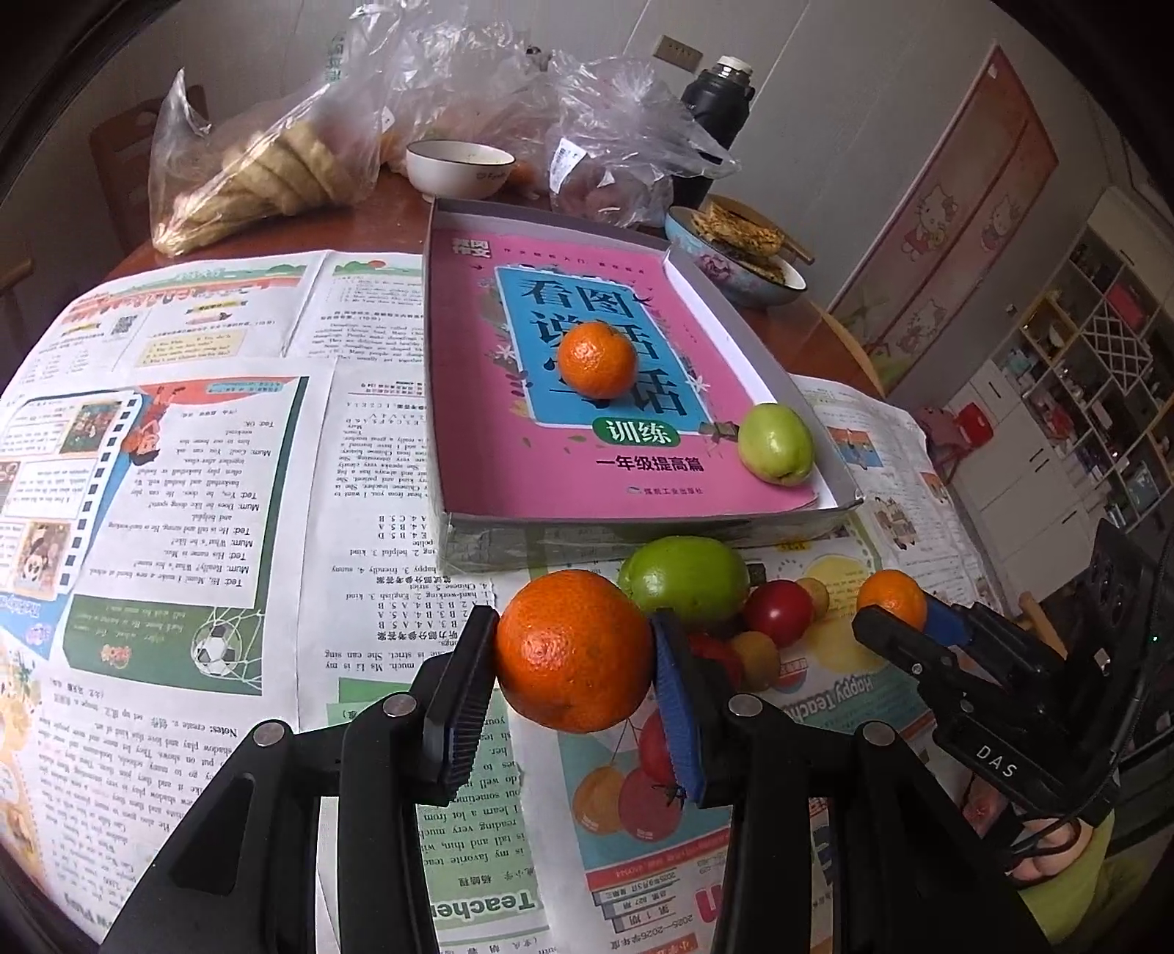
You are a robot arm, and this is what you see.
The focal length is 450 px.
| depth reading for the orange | 10 centimetres |
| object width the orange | 4 centimetres |
